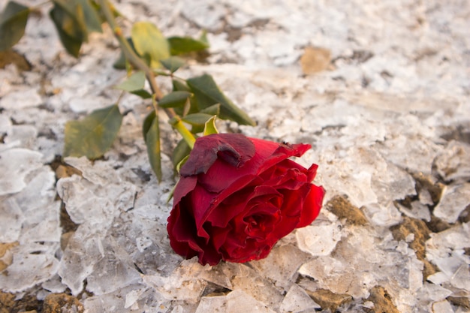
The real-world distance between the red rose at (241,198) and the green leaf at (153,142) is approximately 4 inches.
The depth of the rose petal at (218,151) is 13 inches.
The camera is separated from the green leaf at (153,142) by 16 inches.
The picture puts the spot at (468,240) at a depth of 16 inches.
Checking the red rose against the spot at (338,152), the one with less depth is the red rose.
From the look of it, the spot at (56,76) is 21 inches from the camera.
